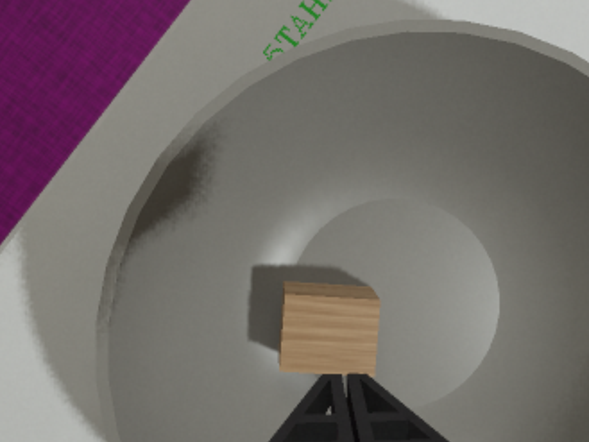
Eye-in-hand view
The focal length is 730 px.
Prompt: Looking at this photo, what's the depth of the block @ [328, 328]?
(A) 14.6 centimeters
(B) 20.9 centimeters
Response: B

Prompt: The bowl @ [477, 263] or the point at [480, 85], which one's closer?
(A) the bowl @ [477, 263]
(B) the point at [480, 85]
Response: B

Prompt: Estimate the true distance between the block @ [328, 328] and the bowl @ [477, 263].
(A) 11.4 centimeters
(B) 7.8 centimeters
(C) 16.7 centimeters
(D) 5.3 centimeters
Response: D

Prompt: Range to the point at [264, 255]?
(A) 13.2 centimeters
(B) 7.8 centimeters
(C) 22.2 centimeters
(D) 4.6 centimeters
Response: C

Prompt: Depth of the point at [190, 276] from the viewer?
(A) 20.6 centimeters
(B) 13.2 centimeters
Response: A

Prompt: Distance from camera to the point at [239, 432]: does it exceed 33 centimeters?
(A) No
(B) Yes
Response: A

